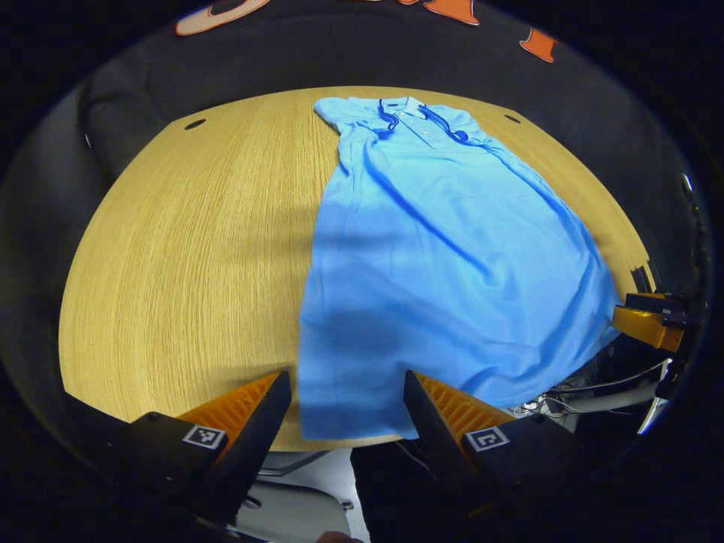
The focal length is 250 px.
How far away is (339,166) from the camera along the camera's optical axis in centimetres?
25.7

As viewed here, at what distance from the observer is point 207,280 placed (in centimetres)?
18.8

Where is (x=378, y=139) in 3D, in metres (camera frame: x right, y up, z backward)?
(0.025, 0.202, -0.281)

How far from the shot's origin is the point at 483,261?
197 millimetres

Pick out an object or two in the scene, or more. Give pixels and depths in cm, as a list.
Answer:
- polo shirt (446,249): 20.4 cm

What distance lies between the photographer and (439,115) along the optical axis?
35.4 centimetres

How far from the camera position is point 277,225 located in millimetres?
219

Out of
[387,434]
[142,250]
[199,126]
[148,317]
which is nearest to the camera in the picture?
[387,434]

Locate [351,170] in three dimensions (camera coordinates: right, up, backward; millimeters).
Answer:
(-10, 125, -242)

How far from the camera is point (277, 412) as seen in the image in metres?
0.11

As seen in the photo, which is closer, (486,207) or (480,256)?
(480,256)

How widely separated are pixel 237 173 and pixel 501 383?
383mm

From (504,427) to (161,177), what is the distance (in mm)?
504

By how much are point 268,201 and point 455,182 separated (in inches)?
8.41

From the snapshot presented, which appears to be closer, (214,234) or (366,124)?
(214,234)

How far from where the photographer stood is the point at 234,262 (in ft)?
0.65

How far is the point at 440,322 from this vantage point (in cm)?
17.3

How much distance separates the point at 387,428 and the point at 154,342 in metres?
0.22
